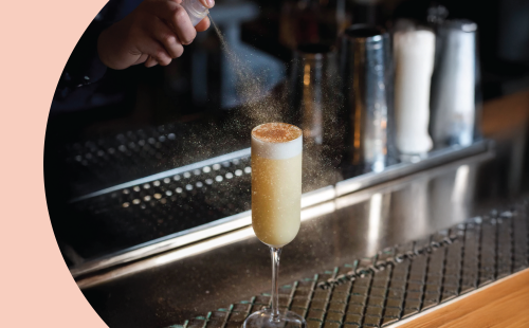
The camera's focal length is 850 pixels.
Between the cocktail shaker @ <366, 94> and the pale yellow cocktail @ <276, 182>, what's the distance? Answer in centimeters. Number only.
30.3
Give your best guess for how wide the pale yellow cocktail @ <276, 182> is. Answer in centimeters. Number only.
5.3
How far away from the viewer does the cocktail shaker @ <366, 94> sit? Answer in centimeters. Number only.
117.3
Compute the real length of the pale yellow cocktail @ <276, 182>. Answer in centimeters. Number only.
13.5
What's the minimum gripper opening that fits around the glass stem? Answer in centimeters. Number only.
0.7
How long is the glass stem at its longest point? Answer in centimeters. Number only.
8.4
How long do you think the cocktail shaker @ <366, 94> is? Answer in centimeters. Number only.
20.1
